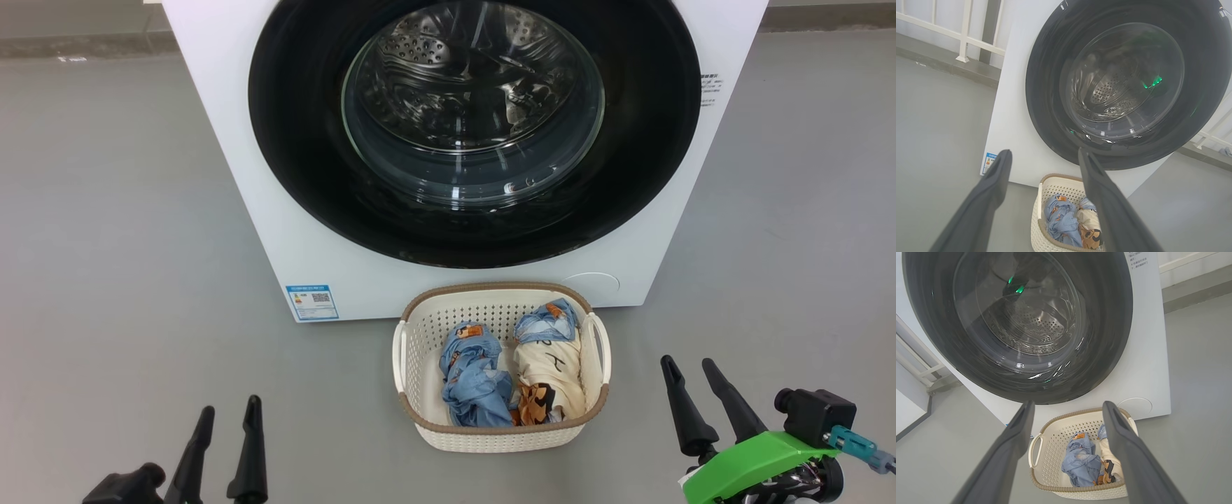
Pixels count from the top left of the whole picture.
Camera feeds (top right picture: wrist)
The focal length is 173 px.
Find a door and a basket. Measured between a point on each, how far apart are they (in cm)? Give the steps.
Door: at (1043, 115), depth ≈ 43.1 cm
Basket: at (1050, 182), depth ≈ 56.6 cm
Offset across the image ≈ 21.2 cm
Depth offset = 56.6 - 43.1 = 13.5 cm
Straight-line distance = √(offset across the image² + depth offset²) = √(21.2² + 13.5²) = 25.1 cm
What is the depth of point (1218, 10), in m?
0.32
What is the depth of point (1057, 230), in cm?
47.1
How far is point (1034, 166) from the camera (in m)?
0.57
